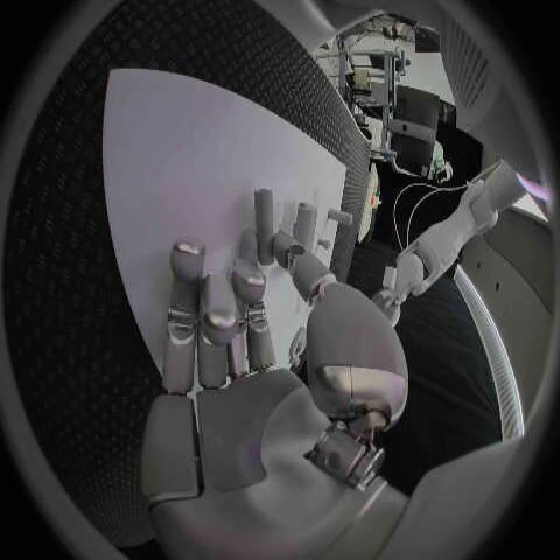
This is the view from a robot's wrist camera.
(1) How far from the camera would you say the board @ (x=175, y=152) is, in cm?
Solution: 6.6 centimeters.
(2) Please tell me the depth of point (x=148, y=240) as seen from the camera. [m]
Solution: 0.069 meters.
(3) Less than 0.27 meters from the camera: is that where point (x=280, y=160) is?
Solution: Yes.
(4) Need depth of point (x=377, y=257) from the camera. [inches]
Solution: 72.8 inches.
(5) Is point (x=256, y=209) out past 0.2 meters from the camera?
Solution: No.
